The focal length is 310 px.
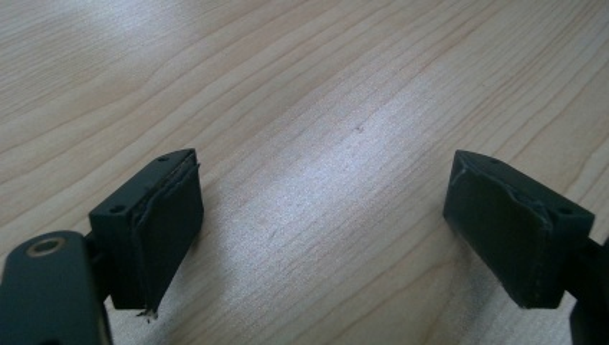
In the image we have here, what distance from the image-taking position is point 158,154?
4.38 inches

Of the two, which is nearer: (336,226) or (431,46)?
(336,226)

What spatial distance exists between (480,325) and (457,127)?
0.069 meters

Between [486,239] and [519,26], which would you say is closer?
[486,239]

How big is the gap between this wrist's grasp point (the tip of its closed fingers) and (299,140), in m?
0.018

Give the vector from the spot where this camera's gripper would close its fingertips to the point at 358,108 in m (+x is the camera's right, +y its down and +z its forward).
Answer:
(0.011, -0.027, 0.010)

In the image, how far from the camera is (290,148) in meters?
0.113

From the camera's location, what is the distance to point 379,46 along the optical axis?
0.135 m

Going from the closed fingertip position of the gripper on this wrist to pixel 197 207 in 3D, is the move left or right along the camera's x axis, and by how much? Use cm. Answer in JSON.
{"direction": "left", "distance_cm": 4.2}

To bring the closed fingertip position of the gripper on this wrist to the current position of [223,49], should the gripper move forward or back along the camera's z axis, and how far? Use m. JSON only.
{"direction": "forward", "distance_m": 0.021}

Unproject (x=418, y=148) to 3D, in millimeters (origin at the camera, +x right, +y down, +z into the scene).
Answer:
(42, -9, 114)

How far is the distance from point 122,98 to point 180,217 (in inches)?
2.75

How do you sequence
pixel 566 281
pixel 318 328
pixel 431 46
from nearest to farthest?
pixel 566 281, pixel 318 328, pixel 431 46

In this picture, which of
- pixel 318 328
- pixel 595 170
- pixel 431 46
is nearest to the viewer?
pixel 318 328

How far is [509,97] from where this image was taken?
0.412ft

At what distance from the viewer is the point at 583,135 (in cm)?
11.9

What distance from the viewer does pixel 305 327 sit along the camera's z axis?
89 mm

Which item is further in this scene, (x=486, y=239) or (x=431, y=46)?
(x=431, y=46)

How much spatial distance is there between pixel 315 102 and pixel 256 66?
0.030 metres

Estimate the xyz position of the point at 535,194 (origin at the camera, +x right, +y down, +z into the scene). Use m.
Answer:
(0.046, 0.004, 0.062)

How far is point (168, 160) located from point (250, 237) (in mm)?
35

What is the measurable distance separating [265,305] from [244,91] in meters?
0.079

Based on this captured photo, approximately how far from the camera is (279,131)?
11.6 centimetres

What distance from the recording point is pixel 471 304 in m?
0.093

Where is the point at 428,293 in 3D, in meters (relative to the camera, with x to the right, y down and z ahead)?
(0.037, 0.037, 0.094)

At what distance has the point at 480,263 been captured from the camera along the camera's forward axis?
0.320ft

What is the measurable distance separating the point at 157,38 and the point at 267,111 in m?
0.063
